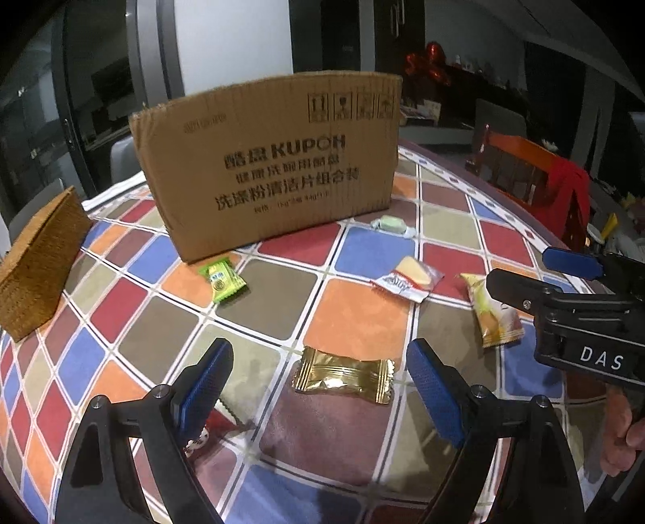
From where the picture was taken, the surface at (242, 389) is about 14 centimetres away.
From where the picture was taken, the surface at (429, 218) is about 26 centimetres away.
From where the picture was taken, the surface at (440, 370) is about 8 centimetres away.
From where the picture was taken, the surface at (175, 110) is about 12 centimetres away.
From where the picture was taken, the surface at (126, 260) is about 24 centimetres away.
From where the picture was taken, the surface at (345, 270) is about 21 centimetres away.
